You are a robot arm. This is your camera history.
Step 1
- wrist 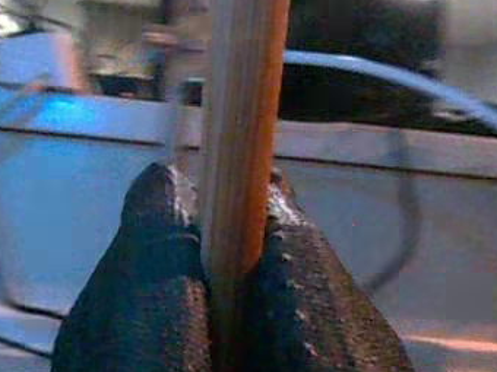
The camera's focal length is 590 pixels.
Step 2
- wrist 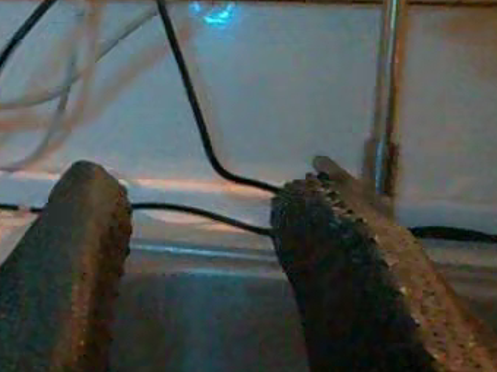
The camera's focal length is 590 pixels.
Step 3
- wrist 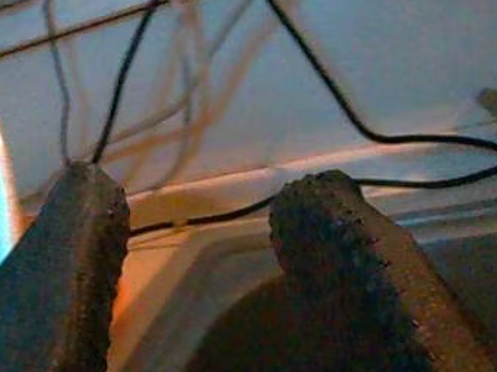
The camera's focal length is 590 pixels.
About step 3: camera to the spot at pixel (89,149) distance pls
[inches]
20.9
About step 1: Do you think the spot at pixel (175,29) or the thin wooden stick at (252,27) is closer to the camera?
thin wooden stick at (252,27)
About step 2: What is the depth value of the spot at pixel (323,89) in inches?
19.2
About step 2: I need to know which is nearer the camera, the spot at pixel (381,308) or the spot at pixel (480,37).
spot at pixel (381,308)
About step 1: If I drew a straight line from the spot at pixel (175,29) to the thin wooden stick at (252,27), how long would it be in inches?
9.8
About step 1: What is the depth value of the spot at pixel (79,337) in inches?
2.4
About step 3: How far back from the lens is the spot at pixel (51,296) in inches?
2.5
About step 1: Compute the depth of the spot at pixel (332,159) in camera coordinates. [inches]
21.0
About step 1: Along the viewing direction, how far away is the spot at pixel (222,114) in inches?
2.7
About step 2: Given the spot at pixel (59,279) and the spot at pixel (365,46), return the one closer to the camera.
spot at pixel (59,279)
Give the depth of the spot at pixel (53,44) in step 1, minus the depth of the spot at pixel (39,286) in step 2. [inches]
15.8
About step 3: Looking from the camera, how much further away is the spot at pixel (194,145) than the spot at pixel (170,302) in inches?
5.0
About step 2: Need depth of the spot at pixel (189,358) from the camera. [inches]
17.1
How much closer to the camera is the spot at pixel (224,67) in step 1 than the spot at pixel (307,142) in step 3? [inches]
17.0
